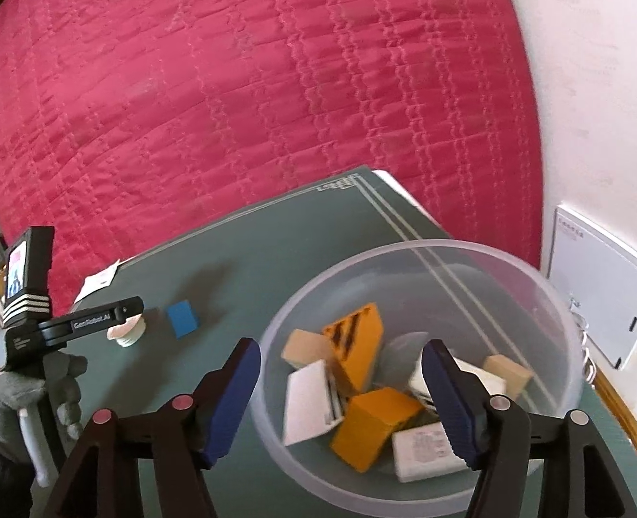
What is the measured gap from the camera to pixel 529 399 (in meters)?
0.137

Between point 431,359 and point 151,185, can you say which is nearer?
point 431,359

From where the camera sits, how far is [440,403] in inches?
3.23

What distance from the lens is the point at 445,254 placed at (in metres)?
0.251

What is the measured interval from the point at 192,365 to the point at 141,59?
0.637 m

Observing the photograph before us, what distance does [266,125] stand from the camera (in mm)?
567

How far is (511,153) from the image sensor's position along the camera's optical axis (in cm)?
60.9

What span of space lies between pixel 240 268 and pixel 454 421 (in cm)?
37.0

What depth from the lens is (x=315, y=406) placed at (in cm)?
15.9

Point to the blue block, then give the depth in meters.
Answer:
[182, 318], 0.318 meters

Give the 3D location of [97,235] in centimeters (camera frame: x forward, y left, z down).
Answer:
(63.1, 59.8, -6.5)

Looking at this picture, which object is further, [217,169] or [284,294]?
[217,169]

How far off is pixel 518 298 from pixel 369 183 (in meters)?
0.370

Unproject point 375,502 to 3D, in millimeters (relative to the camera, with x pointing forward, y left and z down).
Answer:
(99, -24, 111)

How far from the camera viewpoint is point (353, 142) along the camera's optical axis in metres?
0.596

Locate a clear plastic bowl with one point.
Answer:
[551, 319]

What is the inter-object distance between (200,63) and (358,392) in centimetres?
64.5

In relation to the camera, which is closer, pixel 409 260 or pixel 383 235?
pixel 409 260

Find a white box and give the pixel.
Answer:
[604, 285]

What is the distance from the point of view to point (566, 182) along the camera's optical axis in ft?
1.885
